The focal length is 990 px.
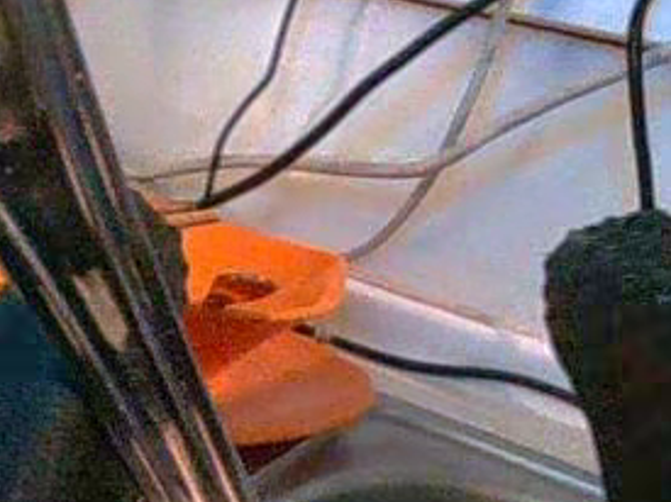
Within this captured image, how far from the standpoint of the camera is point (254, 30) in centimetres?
56.5

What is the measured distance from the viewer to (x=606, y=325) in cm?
9.3

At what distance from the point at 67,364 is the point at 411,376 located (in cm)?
45.8

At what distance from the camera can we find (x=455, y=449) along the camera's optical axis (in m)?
0.452

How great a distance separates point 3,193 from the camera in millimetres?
64

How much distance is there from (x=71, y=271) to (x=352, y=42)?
0.489 metres

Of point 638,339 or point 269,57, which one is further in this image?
point 269,57

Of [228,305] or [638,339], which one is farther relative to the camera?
[228,305]

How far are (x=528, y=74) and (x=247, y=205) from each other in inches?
7.00

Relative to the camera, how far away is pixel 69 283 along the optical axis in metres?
0.068

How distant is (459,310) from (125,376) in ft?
1.546

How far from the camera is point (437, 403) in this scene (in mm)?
501

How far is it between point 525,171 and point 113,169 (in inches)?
18.04

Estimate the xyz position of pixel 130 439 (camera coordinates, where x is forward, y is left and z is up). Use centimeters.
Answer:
(7.7, 1.6, -1.5)

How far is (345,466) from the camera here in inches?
16.19

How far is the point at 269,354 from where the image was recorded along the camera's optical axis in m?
0.425

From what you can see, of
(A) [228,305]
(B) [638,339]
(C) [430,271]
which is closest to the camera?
(B) [638,339]

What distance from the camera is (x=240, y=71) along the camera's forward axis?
0.570 meters

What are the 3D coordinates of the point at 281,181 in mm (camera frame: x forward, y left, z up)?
(563, 31, 40)

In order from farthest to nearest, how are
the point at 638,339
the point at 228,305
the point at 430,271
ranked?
the point at 430,271 → the point at 228,305 → the point at 638,339

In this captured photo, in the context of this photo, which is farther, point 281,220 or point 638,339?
point 281,220

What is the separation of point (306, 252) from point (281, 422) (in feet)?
0.339

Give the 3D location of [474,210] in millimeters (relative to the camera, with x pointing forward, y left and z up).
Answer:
(525, -74, 22)
